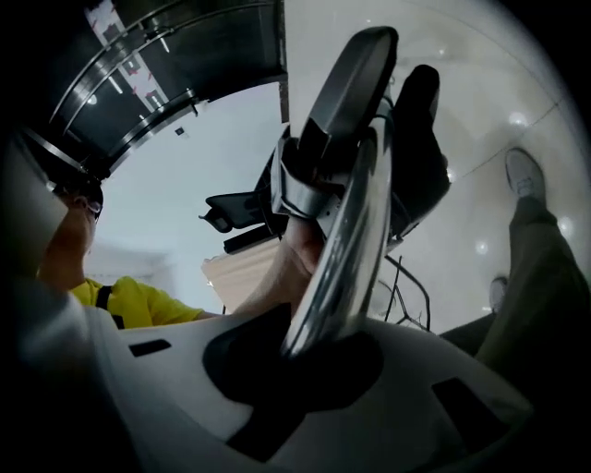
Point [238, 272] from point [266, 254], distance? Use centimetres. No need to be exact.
42
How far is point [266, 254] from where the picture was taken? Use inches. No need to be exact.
64
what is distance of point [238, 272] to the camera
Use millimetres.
1627
